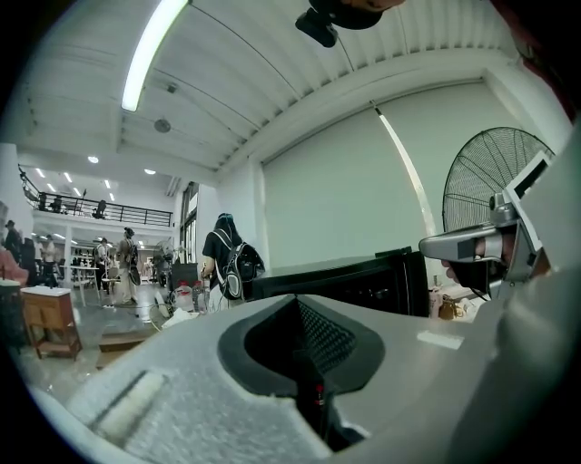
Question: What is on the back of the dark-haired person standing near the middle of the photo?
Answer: A black and white backpack

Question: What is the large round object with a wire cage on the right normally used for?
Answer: Moving air to cool people

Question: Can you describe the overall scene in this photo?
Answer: This is a wide fisheye view of a bright, high-ceilinged indoor space with white walls and an upper level behind a railing. Someone with dark hair stands near the middle, and more figures and assorted items fill the area to the left. A grey device with a dark opening takes up much of the foreground.

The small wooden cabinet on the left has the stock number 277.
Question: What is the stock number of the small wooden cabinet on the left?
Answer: The small wooden cabinet's stock number is 277.

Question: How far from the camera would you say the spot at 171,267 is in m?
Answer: 1.87

